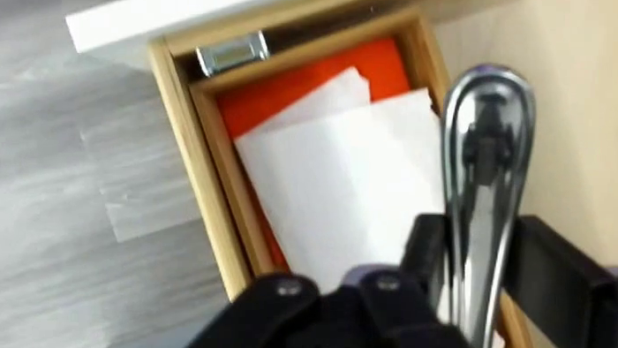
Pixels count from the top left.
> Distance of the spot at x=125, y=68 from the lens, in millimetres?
~1178 millimetres.
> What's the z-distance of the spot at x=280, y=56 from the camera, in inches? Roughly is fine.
~16 inches.
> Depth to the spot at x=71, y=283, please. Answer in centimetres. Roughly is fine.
~122 centimetres.
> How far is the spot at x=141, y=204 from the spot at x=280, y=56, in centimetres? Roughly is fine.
~86 centimetres.
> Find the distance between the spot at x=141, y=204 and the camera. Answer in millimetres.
~1198 millimetres.
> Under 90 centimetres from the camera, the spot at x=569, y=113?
Yes.
